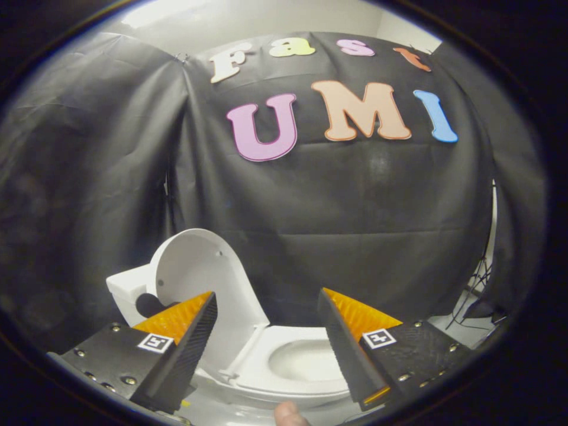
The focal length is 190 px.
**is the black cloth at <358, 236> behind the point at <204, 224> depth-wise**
No

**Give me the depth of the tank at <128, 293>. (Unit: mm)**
218

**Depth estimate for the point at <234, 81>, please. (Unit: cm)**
75.0

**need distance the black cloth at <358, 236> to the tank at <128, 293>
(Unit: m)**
0.696

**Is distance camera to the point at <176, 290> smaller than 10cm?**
No

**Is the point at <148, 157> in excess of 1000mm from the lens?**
No

